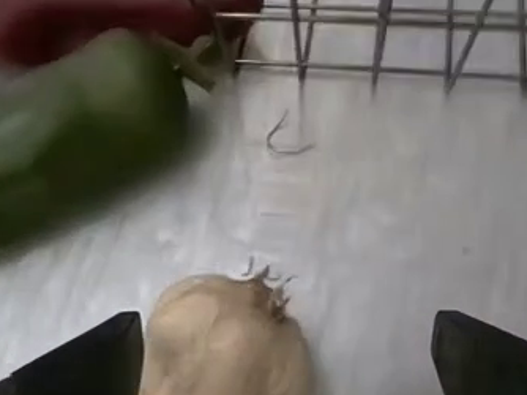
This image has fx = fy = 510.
Q1. Is the claim 'the dark red pepper located at (x=54, y=5) is not on the right side of the photo' correct?
a: yes
b: no
A1. a

Q2. If a person looks straight into the lens, is the garlic bulb on their right side relative to the dark red pepper located at (x=54, y=5)?
a: no
b: yes
A2. a

Q3. Would a robot that believes the green cucumber is further right than the garlic bulb in this view be mistaken?
a: no
b: yes
A3. b

Q4. A gripper starting at the camera moves straight at a fixed speed. Which of the dark red pepper located at (x=54, y=5) or the garlic bulb takes more time to reach?
a: the garlic bulb
b: the dark red pepper
A4. b

Q5. Relative to the green cucumber, is a rightward gripper move in the camera view a move away from or toward it?
a: away from
b: toward
A5. a

